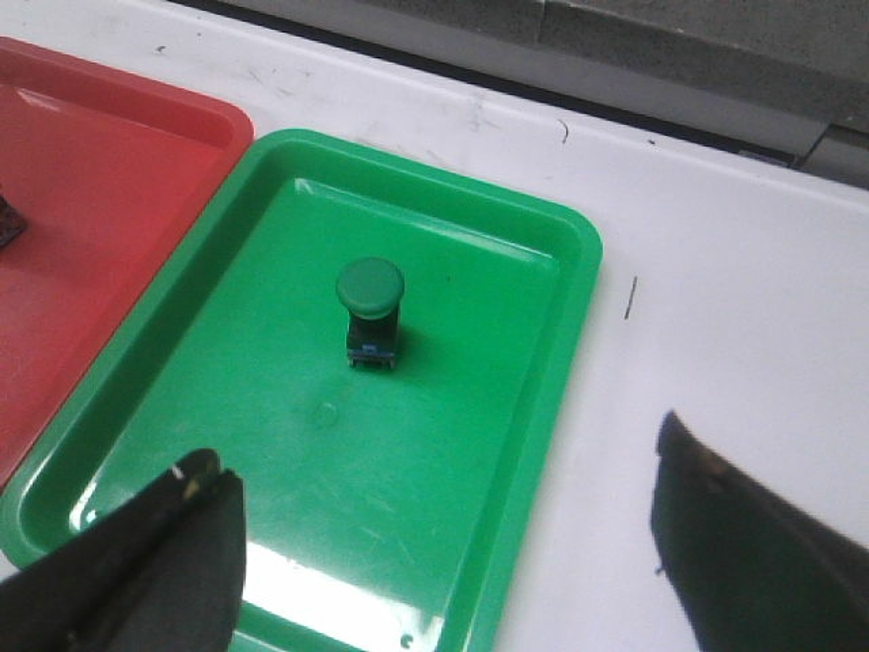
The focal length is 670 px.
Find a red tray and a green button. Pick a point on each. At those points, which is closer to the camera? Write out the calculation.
Red tray: pixel (116, 156), depth ≈ 50.3 cm
Green button: pixel (370, 285), depth ≈ 36.6 cm
Depths: 36.6 < 50.3
Closer: green button
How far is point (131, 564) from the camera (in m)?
0.079
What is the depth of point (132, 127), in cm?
52.0
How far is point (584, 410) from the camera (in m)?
0.416
